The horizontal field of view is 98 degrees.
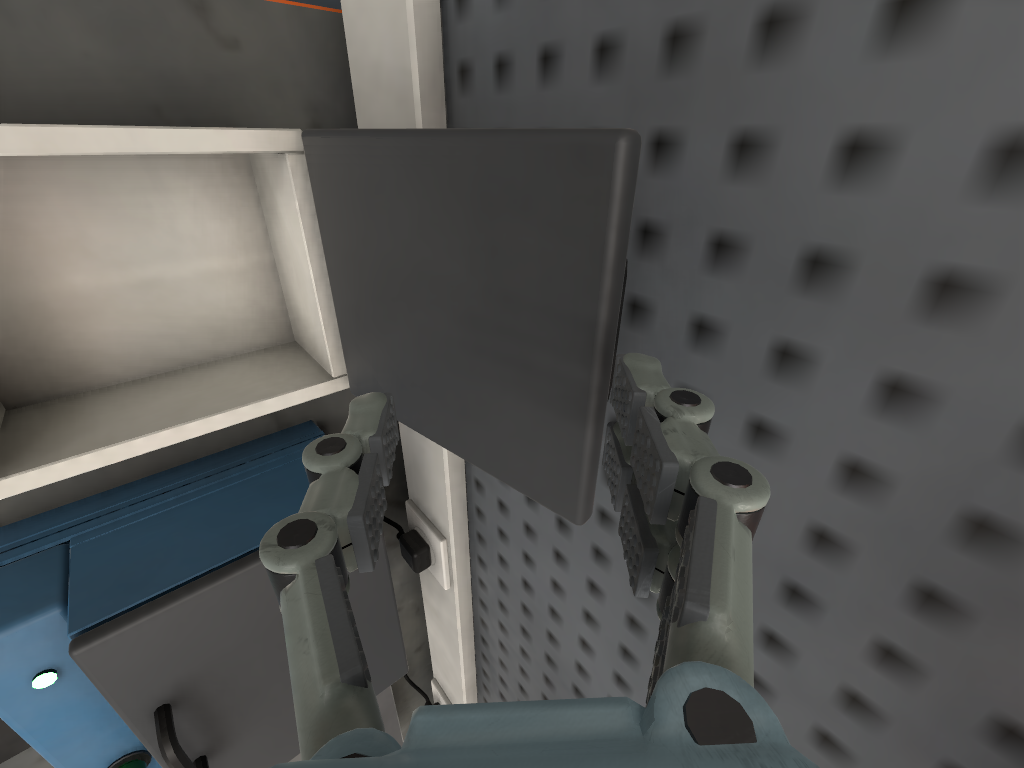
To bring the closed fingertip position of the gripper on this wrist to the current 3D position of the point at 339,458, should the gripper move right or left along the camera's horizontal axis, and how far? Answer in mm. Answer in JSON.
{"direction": "left", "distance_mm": 42}

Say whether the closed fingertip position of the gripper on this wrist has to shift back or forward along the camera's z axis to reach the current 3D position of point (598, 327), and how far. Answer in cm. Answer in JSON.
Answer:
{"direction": "forward", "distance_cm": 2.1}

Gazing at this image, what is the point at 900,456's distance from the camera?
0.166 metres

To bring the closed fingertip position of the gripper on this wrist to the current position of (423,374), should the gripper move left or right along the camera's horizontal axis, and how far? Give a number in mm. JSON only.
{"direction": "left", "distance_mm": 48}

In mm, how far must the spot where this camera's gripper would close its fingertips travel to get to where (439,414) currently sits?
119

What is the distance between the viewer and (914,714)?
7.50 inches

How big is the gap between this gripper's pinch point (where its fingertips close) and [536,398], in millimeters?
58

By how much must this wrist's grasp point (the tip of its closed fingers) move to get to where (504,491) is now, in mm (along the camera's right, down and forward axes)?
(-4, 86, 266)

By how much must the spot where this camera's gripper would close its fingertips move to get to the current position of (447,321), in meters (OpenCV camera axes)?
(-0.030, -0.044, 0.076)

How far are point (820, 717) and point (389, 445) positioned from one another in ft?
0.865

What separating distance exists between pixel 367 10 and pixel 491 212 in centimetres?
23.6

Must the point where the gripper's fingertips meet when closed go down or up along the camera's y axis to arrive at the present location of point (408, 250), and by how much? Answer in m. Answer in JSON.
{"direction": "up", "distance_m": 0.080}

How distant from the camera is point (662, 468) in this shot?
94mm

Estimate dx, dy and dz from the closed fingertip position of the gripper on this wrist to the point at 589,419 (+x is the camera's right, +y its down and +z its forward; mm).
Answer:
(35, 2, 41)

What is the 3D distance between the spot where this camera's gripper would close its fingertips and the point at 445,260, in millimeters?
97

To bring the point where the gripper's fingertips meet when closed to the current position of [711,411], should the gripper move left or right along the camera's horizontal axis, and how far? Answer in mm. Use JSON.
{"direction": "right", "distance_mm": 53}

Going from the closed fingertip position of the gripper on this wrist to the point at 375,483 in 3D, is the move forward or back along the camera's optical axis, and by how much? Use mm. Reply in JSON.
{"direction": "back", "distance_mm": 33}

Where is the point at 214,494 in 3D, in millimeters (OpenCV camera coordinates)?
(-257, 95, 383)

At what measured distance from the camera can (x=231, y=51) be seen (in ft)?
1.091

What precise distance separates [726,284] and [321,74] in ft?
1.244
